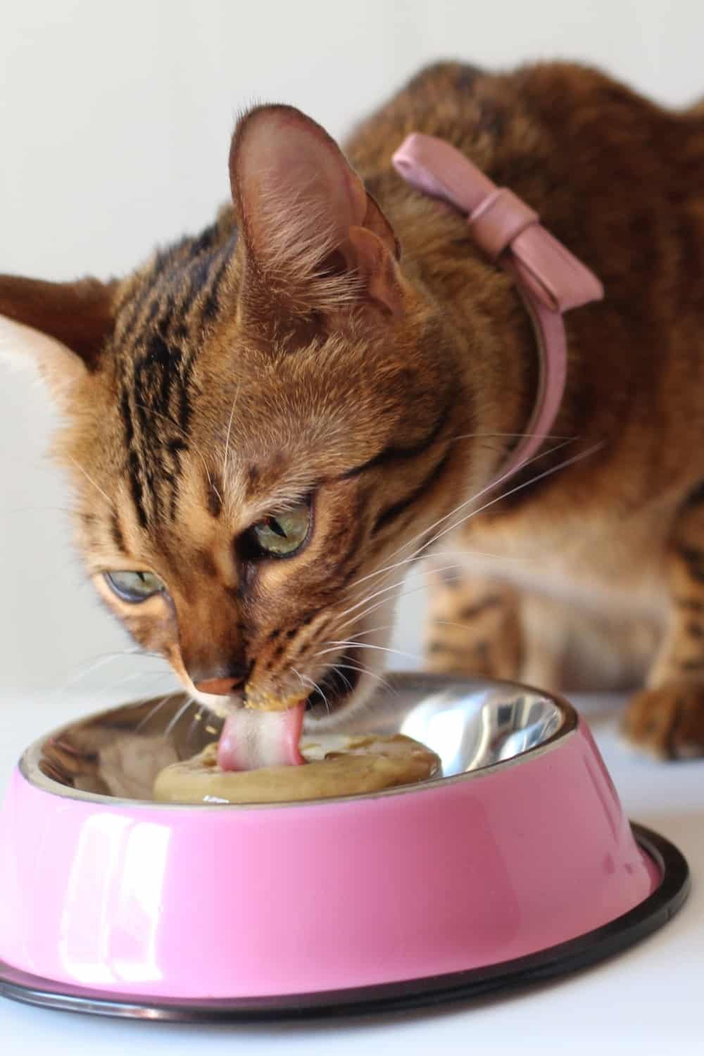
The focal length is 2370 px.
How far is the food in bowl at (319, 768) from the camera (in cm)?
55.6
